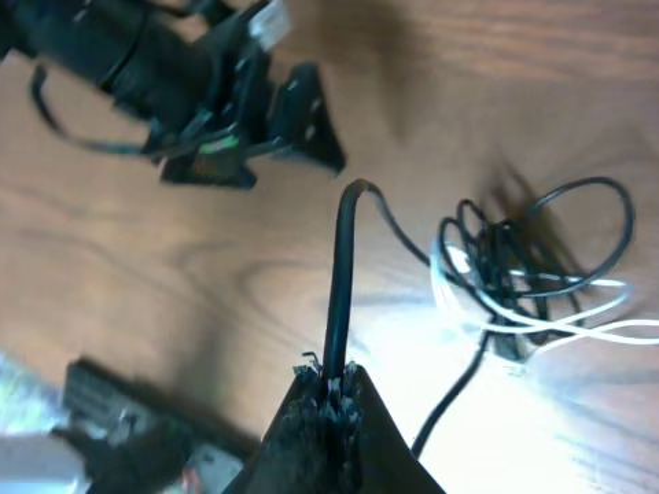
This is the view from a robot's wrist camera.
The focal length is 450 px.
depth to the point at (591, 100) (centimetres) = 32.2
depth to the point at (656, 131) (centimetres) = 30.4
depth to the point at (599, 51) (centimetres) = 31.9
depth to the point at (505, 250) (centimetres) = 34.6
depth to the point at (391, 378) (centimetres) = 39.1
